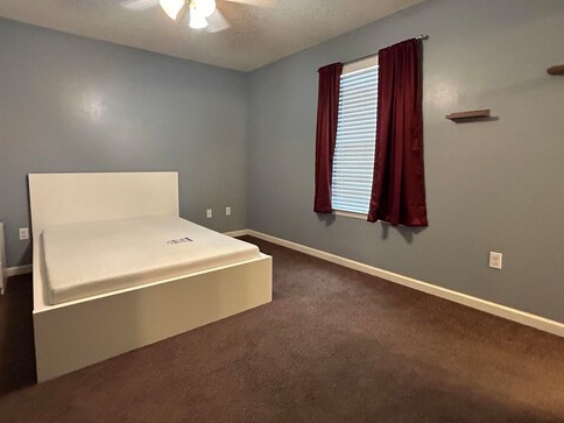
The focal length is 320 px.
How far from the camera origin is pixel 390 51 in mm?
2637

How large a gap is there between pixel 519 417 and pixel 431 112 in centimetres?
200

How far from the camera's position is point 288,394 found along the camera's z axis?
1572 mm

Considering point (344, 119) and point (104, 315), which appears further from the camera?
point (344, 119)

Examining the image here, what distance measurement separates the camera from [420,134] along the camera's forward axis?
259 centimetres

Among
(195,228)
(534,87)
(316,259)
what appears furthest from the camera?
(316,259)

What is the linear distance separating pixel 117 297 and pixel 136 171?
2169 mm

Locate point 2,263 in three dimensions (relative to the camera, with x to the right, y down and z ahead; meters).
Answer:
(-2.38, 0.44, 2.66)

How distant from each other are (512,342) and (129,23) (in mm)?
3838

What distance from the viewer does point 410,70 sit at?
2539mm

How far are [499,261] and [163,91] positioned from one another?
145 inches

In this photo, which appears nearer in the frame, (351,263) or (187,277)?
(187,277)

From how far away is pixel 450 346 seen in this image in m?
1.99

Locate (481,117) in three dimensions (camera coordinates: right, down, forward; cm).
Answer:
(143, -68, 227)

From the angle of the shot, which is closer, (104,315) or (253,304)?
(104,315)

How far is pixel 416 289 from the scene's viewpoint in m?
2.78

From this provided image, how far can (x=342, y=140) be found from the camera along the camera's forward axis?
324 centimetres

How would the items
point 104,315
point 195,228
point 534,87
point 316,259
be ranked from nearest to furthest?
point 104,315 < point 534,87 < point 195,228 < point 316,259

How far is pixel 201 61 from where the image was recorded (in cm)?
382

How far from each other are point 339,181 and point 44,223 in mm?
2955

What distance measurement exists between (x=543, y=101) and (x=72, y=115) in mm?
3930

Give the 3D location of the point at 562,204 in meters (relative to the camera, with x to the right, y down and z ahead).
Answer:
(1.73, -0.05, 2.01)

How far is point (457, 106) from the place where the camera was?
239cm
